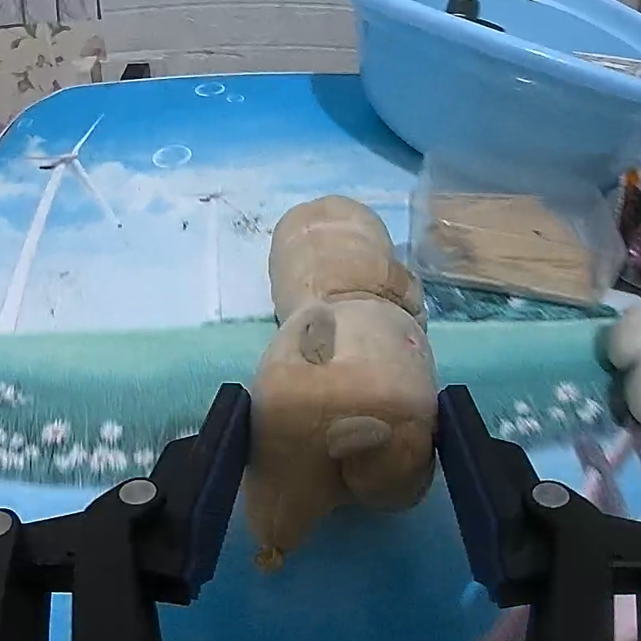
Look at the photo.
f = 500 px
Would the brown plush toy @ (343, 390) go between two walls 0.09m apart?
A: Yes B: No
A
